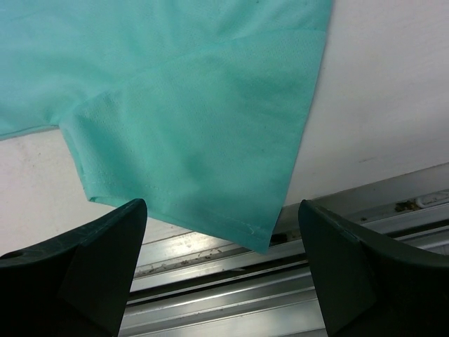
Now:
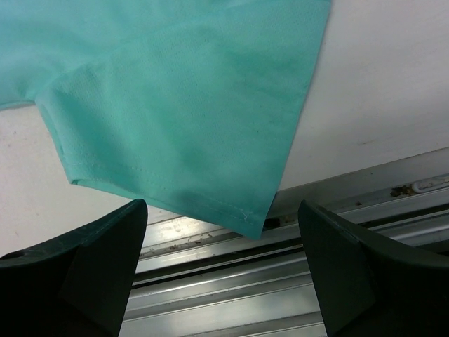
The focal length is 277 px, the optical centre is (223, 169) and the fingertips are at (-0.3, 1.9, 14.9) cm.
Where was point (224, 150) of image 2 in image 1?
[231, 168]
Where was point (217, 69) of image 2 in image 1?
[224, 93]
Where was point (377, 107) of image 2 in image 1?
[376, 126]
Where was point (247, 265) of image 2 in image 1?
[256, 280]
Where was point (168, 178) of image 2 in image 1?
[179, 195]
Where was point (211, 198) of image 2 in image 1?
[219, 214]
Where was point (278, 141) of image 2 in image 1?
[282, 159]
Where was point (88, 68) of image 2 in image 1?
[107, 95]
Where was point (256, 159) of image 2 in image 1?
[262, 176]
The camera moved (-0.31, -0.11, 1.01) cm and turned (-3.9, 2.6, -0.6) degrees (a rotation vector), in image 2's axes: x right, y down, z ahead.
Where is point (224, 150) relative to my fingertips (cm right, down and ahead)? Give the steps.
In image 1: (231, 168)
Lens distortion: small
With the camera's turn undone = (231, 168) rotated by (3.9, -2.6, 0.6) degrees = (219, 149)
Parallax in x = 219 - 224 = -5 px, too small to triangulate
Depth ≈ 17.1 cm
Right of the camera = (x - centre x) × depth / focal length = (224 - 223) × 17.1 / 277 = 0.1 cm
Down from the camera = (y - centre y) × depth / focal length = (150 - 169) × 17.1 / 277 = -1.2 cm
From the fingertips = (right, down, depth) - fingertips = (0.1, -1.2, 17.1) - (-0.3, 1.9, 14.9) = (0.4, -3.1, 2.2) cm
Is that point where the fingertips would close? no
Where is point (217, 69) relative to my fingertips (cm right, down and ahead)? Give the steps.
In image 1: (224, 93)
Lens distortion: small
With the camera's turn undone = (224, 93) rotated by (3.9, -2.6, 0.6) degrees = (212, 72)
Parallax in x = 212 - 217 = -5 px, too small to triangulate
Depth ≈ 16.5 cm
Right of the camera = (x - centre x) × depth / focal length = (217 - 223) × 16.5 / 277 = -0.4 cm
Down from the camera = (y - centre y) × depth / focal length = (69 - 169) × 16.5 / 277 = -6.0 cm
From the fingertips = (right, down, depth) - fingertips = (-0.4, -6.0, 16.5) - (-0.3, 1.9, 14.9) = (-0.1, -7.9, 1.6) cm
Is that point where the fingertips would close? no
